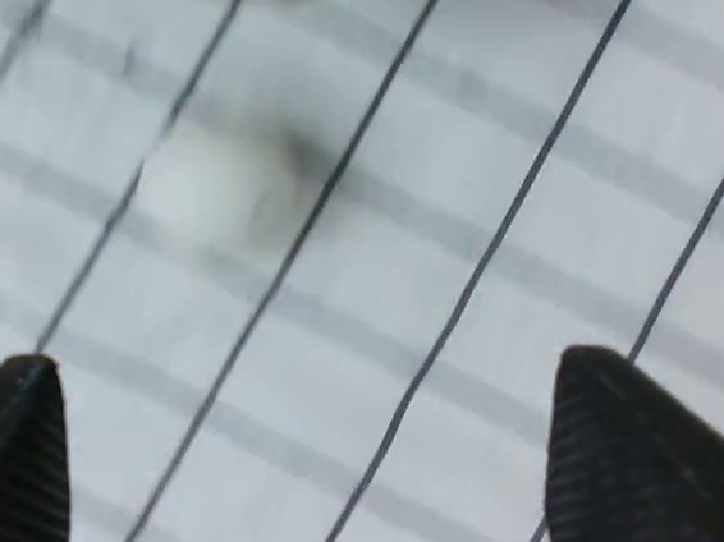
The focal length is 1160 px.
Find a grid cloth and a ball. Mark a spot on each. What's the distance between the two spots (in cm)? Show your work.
Grid cloth: at (670, 93), depth ≈ 33.1 cm
Ball: at (221, 174), depth ≈ 31.0 cm
Difference across the image ≈ 12.9 cm
Depth difference = 33.1 - 31.0 = 2.1 cm
Distance = √(difference across the image² + depth difference²) = √(12.9² + 2.1²) = 13.1 cm
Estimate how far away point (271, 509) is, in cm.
32.3
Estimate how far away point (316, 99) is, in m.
0.33
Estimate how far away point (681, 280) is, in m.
0.33
